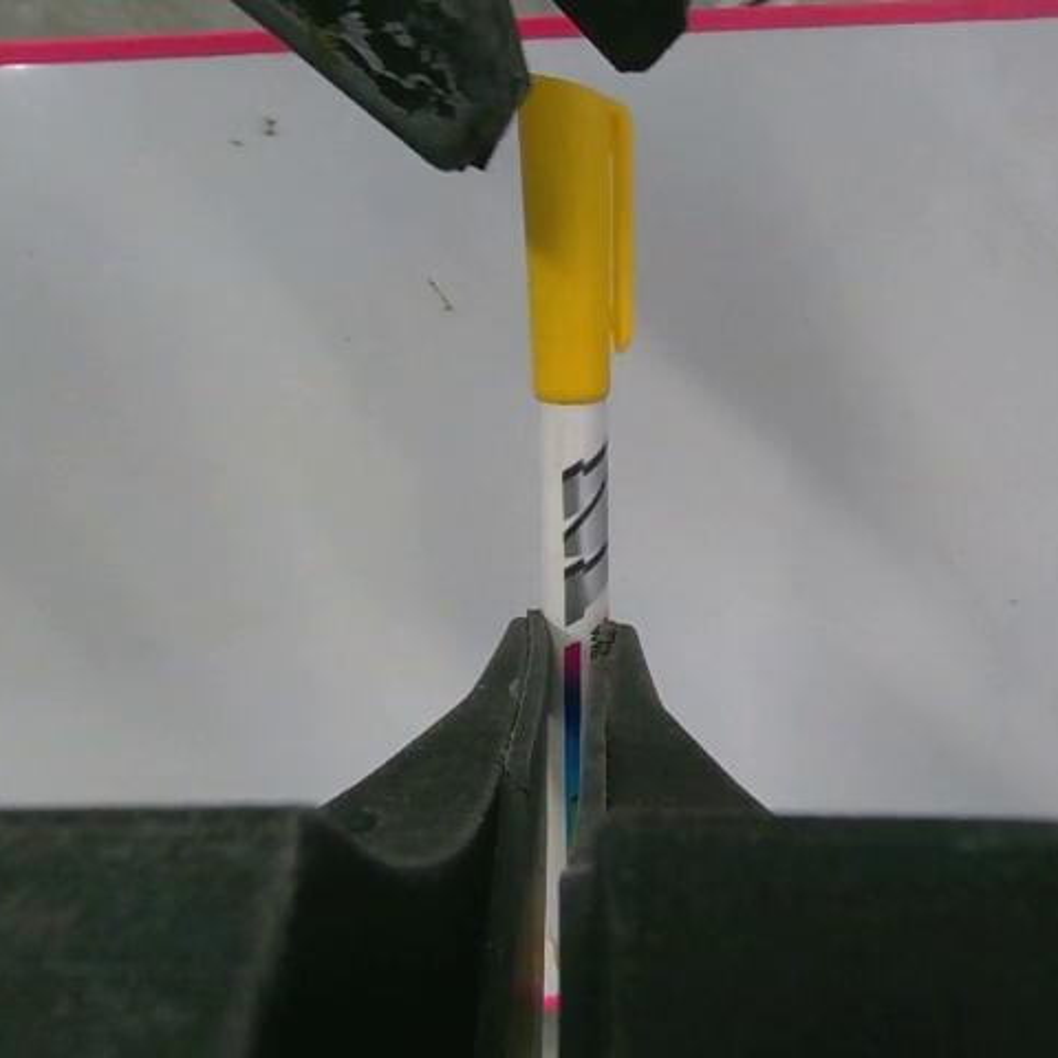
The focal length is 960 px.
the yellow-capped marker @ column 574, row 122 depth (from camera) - 4.7 in
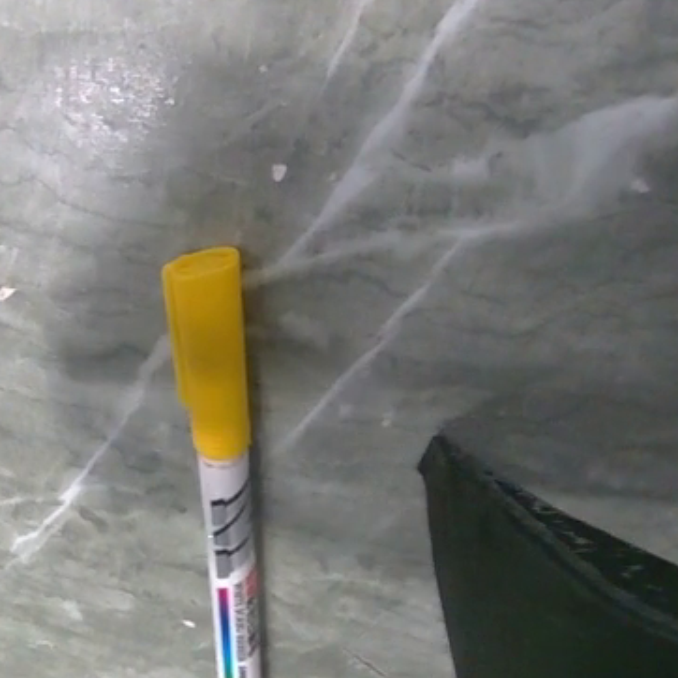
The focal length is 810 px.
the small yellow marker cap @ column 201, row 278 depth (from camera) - 5.2 in
